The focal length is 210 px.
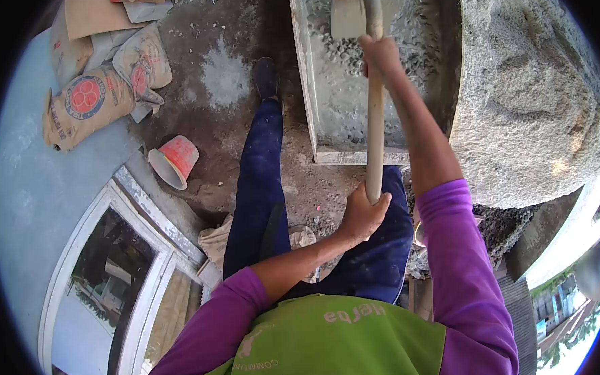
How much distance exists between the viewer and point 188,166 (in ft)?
3.221

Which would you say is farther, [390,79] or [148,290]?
[148,290]

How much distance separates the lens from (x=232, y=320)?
0.254 m

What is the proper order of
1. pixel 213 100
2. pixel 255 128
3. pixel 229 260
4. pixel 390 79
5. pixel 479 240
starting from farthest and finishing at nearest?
pixel 213 100
pixel 255 128
pixel 229 260
pixel 390 79
pixel 479 240

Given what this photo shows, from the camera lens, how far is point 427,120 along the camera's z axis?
273 millimetres

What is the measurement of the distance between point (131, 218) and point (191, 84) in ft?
2.767

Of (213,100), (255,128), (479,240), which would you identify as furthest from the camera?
(213,100)

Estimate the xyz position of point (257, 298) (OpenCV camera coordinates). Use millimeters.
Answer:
(-75, 190, 315)

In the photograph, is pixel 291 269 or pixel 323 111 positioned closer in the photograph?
pixel 291 269

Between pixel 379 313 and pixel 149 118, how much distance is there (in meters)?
1.418

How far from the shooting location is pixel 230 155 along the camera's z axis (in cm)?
108.5

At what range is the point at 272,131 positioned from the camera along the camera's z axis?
2.304 ft

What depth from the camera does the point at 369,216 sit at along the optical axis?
1.193 feet

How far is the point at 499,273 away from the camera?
108.9cm

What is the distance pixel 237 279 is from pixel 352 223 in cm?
23.2

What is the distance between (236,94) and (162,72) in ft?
1.400

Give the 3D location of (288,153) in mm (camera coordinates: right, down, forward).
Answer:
(-60, -170, 1028)

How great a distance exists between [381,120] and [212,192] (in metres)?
1.105

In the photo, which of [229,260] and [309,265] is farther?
[229,260]

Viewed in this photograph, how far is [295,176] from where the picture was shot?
3.709ft

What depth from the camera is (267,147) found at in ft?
2.097

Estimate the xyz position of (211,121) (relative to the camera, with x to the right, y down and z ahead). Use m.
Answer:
(-0.460, -0.342, 0.966)

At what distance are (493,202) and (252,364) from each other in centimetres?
125.4
